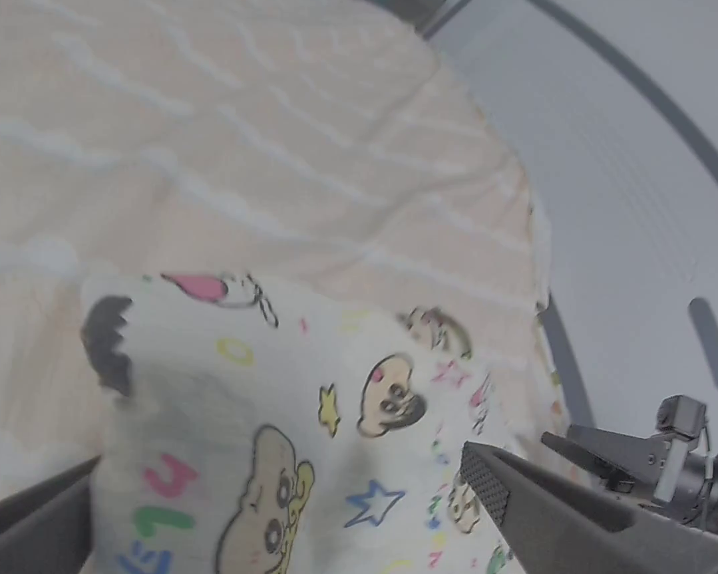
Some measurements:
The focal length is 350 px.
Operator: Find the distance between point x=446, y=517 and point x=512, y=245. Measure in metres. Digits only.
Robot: 0.369
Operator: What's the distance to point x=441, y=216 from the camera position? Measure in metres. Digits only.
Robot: 0.366
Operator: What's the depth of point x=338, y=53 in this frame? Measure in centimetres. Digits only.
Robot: 44.0
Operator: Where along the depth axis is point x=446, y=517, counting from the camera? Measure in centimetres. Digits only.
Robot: 16.2
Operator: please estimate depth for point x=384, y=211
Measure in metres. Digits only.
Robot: 0.316
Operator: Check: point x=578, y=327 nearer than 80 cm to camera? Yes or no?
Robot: Yes
